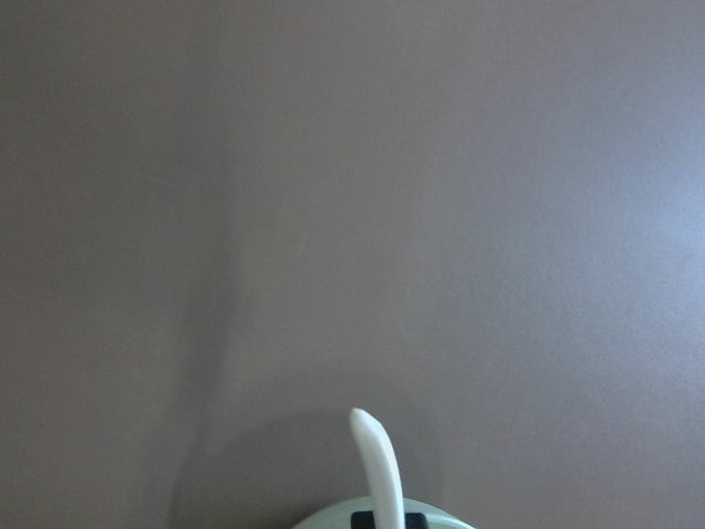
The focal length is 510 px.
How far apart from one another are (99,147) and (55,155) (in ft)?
0.054

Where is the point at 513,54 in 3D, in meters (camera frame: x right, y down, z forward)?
(0.086, -0.114, 0.274)

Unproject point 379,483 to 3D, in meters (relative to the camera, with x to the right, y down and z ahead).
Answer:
(0.008, 0.063, 0.149)

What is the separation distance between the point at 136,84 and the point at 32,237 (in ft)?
0.243

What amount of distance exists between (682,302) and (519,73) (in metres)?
0.188

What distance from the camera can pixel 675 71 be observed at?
0.316 m

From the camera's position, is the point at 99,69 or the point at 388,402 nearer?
the point at 99,69

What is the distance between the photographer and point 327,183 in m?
0.243

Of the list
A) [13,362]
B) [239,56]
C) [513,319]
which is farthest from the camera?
[513,319]

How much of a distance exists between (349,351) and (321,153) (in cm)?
9.7

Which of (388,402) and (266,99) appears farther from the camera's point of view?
(388,402)

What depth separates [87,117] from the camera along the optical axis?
0.205 meters

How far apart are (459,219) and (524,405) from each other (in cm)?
11.5

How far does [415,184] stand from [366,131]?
3.7cm

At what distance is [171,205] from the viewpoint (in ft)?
0.719

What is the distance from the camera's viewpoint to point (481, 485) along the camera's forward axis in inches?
11.37

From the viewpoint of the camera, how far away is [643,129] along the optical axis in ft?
1.019

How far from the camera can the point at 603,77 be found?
29.6cm

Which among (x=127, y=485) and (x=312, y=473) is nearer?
(x=127, y=485)

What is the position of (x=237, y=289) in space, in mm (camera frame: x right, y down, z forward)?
(-52, 10, 232)

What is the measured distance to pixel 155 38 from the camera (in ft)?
0.694

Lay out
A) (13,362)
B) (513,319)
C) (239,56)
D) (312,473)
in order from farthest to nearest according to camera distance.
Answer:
(513,319)
(312,473)
(239,56)
(13,362)

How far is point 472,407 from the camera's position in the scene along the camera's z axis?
0.926 ft
